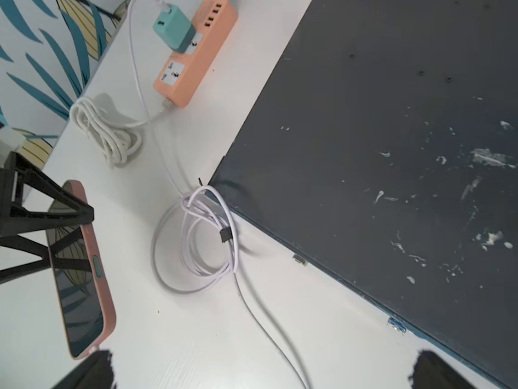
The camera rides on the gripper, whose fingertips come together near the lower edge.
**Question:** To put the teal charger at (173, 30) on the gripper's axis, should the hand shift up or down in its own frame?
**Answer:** For pointing at the teal charger at (173, 30), the required vertical shift in the gripper's frame is up.

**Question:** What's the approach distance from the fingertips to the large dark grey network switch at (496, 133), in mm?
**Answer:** 172 millimetres in the pointing direction.

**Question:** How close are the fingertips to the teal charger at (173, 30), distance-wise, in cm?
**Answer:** 42.7 centimetres away.

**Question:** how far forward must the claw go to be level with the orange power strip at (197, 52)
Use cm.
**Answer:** Close to 41.0 centimetres.

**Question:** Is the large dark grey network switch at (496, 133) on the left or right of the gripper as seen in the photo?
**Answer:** Right for the large dark grey network switch at (496, 133).

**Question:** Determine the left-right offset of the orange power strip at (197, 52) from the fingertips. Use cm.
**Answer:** Around 9.4 centimetres left.

